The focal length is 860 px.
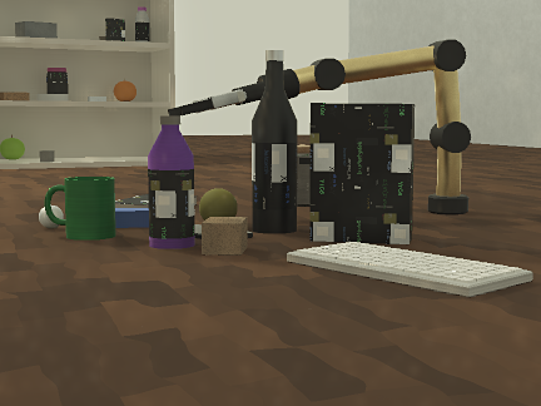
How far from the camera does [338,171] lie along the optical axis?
1.318 meters

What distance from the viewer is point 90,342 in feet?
2.535

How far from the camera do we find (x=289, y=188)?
4.672 feet

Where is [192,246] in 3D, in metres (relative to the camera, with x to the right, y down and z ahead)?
(-0.117, 0.065, 1.295)

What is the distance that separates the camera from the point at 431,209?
5.555 ft

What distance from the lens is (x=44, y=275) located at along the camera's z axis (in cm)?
108.3

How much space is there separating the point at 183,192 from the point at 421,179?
1344 mm

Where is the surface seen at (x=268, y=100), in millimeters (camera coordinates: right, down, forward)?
(-3, -168, 1415)

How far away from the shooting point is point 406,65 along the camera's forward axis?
165.8 cm

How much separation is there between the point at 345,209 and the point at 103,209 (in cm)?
37.8

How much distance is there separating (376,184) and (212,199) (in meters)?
0.313

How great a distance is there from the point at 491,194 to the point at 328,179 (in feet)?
2.828

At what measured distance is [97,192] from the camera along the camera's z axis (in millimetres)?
1357

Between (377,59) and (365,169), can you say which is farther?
(377,59)

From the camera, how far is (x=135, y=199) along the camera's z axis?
177.3 centimetres
